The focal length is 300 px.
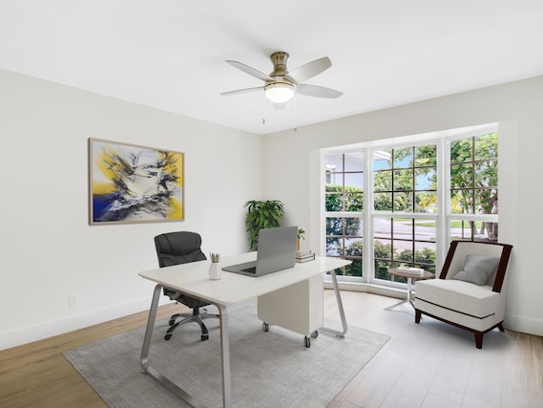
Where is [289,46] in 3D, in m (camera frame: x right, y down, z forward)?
(0.13, -1.20, 2.32)

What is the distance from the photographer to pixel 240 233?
4.91 metres

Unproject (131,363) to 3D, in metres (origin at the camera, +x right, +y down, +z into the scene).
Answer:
(-1.13, 1.29, 2.40)

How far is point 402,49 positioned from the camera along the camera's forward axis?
7.92 ft

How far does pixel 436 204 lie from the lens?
4023mm

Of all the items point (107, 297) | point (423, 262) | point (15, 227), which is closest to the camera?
point (15, 227)

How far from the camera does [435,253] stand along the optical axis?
13.2ft

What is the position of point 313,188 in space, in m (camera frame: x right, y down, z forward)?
(0.65, -0.24, 4.77)

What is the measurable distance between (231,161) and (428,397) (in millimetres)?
3733

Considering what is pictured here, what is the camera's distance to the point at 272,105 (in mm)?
3739

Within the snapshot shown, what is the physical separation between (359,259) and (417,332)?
166 centimetres

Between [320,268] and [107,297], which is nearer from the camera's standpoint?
[320,268]

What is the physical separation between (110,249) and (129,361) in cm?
137

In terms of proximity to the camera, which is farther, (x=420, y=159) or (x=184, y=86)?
(x=420, y=159)

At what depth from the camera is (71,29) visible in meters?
2.04

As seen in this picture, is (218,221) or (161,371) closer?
(161,371)

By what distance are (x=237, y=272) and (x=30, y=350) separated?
6.70 ft

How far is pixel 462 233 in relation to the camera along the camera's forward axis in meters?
3.83

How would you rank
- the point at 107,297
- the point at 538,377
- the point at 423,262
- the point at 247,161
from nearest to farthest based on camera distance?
the point at 538,377, the point at 107,297, the point at 423,262, the point at 247,161

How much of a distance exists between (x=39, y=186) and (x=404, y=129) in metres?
4.06

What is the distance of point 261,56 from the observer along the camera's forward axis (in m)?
2.47

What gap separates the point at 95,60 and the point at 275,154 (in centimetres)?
309

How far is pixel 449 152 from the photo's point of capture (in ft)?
12.9
